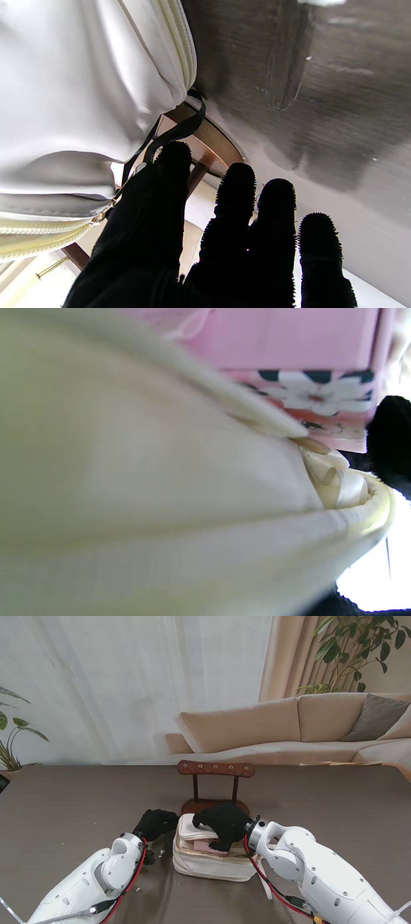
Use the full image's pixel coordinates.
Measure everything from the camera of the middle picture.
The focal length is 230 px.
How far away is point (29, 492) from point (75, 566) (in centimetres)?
2.0

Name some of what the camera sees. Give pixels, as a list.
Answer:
- pink flowered box (297, 355)

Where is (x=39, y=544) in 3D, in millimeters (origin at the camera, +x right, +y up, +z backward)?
(-37, -18, -56)

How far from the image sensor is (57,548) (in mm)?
57

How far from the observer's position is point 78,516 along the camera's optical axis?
2.38 inches

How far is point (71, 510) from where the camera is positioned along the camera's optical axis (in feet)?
0.197

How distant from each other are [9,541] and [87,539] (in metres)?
0.015

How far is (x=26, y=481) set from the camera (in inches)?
2.30

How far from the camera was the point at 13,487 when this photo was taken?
5.7 cm

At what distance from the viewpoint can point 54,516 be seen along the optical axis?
0.192 ft

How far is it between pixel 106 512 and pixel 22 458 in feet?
0.073

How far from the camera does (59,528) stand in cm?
5.9

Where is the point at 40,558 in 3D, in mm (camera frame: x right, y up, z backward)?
(-36, -21, -55)

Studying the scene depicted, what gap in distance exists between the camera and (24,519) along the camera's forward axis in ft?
0.186
